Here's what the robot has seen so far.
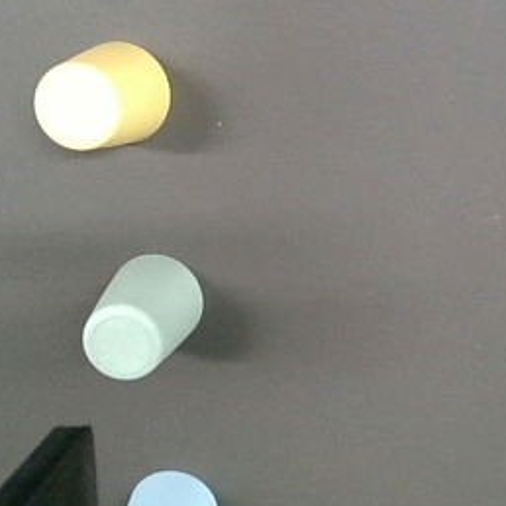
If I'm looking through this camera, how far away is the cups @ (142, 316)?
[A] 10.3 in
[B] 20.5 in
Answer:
B
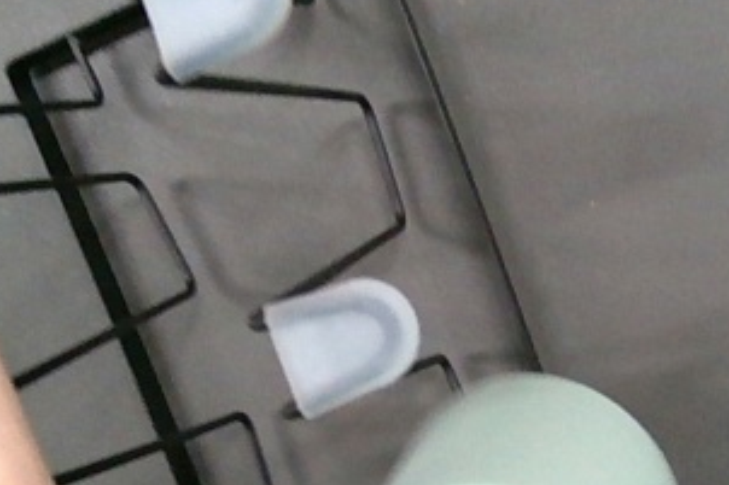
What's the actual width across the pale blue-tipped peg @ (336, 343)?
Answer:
1.0 in
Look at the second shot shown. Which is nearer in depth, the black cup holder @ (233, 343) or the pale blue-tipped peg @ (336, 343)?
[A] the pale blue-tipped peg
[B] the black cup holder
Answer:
A
